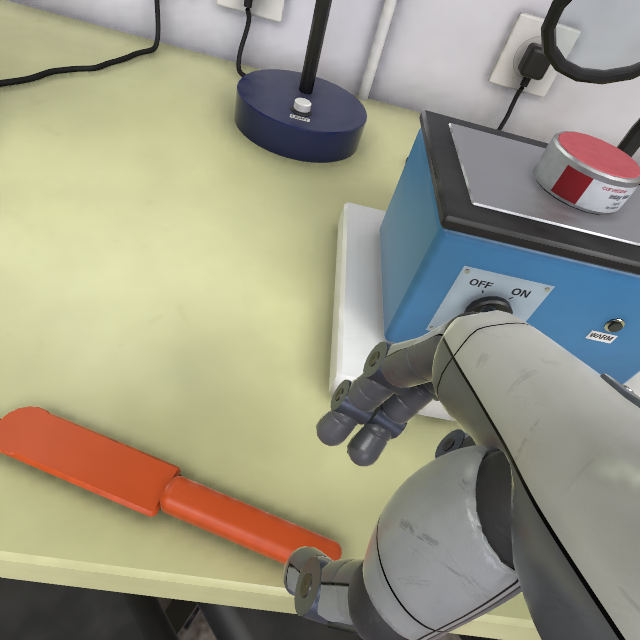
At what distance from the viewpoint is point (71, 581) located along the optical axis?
0.233m

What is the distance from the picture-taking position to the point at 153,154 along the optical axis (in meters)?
0.449

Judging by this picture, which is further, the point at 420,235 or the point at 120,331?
the point at 120,331

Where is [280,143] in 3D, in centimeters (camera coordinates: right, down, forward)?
(-4.2, -18.5, 49.2)

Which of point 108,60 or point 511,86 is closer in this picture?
point 108,60

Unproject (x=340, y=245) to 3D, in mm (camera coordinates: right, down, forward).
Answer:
(17, -63, 395)

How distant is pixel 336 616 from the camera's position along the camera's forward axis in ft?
0.426

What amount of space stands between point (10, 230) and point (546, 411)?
1.243ft

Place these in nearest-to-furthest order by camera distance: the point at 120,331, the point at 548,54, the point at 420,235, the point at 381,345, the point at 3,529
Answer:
1. the point at 381,345
2. the point at 3,529
3. the point at 420,235
4. the point at 120,331
5. the point at 548,54

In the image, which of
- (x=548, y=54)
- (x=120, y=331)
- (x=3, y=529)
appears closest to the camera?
(x=3, y=529)

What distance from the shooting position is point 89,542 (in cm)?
22.2

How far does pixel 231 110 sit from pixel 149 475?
0.446m

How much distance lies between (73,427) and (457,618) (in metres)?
0.219

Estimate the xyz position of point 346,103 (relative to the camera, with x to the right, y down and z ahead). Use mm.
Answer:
(31, -253, 546)

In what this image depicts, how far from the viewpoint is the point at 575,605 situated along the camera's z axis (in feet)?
0.215

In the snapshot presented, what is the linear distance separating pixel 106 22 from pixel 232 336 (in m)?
0.548

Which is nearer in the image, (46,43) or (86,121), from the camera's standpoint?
(86,121)

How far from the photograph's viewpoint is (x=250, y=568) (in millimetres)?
231

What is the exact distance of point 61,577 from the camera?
8.98 inches

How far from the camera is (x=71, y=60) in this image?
537 millimetres

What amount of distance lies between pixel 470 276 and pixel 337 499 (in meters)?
0.148

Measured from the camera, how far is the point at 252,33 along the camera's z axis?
618mm

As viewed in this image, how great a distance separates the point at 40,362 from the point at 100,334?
0.037m
